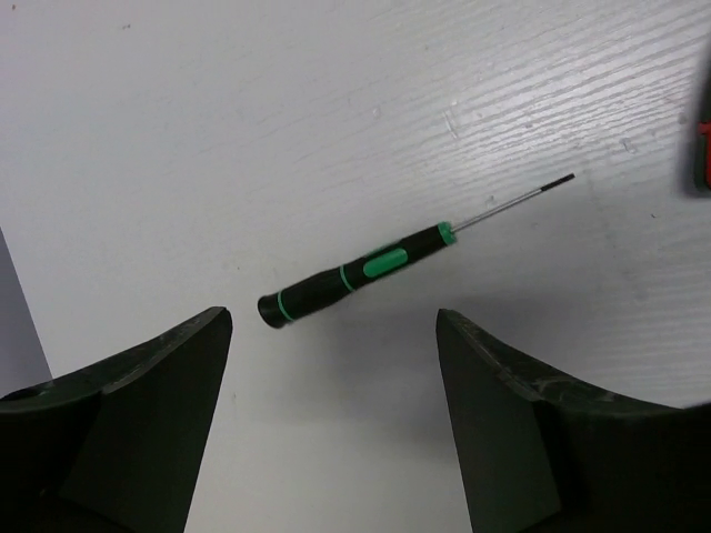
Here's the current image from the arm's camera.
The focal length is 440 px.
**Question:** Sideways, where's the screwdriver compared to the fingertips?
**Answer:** 0.008 metres left

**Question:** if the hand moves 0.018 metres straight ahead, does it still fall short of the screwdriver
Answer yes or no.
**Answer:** yes

